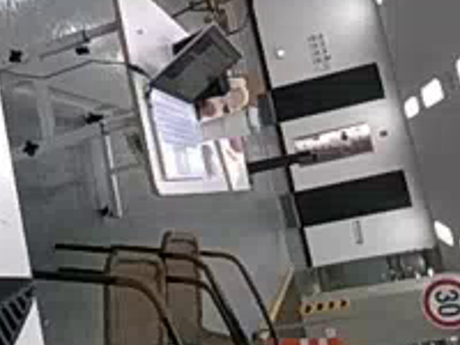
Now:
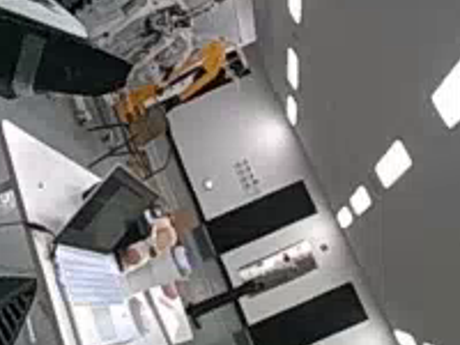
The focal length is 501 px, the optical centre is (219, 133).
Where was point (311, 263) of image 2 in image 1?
[367, 145]
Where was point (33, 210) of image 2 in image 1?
[134, 54]
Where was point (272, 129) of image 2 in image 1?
[355, 6]
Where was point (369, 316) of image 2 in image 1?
[413, 204]
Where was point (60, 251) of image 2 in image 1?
[154, 94]
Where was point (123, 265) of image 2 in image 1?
[200, 115]
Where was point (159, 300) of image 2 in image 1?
[226, 151]
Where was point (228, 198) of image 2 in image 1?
[297, 70]
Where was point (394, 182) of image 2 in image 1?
out of view
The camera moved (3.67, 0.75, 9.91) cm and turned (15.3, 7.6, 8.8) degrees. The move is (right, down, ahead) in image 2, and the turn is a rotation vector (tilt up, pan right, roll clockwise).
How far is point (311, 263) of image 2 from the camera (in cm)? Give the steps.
Match in image 1: (367, 145)
Lens distortion: small
With the camera's turn undone = (367, 145) rotated by (-15.3, -7.6, -8.8) degrees = (311, 262)
Parallax in y = 262 - 263 = -1 px, too small to triangulate
Depth ≈ 770.6 cm
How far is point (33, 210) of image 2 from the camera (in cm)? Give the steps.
Match in image 1: (134, 54)
Lens distortion: small
With the camera's turn undone = (134, 54) rotated by (-15.3, -7.6, -8.8) degrees = (63, 208)
Parallax in x = 63 - 33 = 30 px
Pixels from centre = 63 - 219 = -156 px
Depth = (focal length · move right - pixels from centre · move ahead) / parallax = (501 · 3.67 - (-156) · 9.91) / 30 = (1838.67 - (-1545.96)) / 30 = 3384.63 / 30 = 112.8 cm
